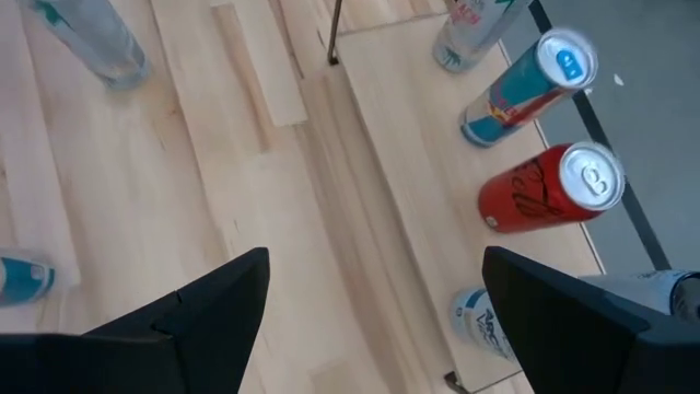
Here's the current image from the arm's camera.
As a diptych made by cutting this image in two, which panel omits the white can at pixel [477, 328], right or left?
left
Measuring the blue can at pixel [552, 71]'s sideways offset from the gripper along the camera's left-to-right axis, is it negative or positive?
positive
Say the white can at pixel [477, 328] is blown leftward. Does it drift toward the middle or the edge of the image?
the middle
